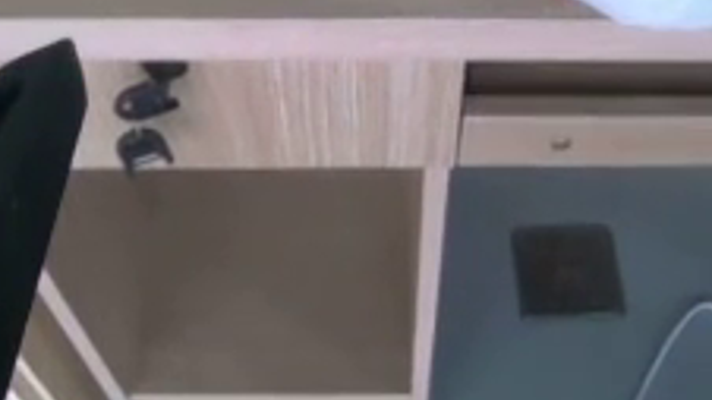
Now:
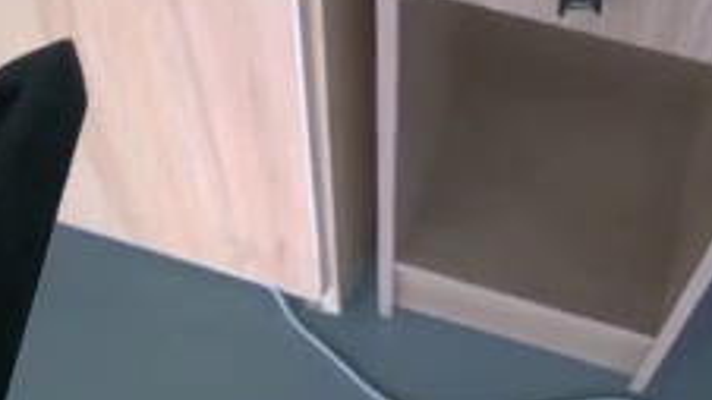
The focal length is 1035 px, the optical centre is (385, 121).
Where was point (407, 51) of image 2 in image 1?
hidden
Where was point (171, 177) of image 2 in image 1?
out of view
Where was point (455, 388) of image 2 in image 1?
out of view
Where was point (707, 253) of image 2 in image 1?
[416, 317]
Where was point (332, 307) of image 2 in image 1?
out of view
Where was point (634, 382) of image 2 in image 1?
out of view
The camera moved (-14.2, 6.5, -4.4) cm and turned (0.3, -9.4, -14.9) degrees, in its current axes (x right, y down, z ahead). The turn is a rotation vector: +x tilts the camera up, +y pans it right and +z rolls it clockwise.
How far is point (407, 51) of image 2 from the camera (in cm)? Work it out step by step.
Same point in image 1: hidden, so can't triangulate
Depth by eye ≈ 75.3 cm
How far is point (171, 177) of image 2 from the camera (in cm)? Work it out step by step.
Same point in image 1: out of view, so can't triangulate
Depth by eye ≈ 89.4 cm
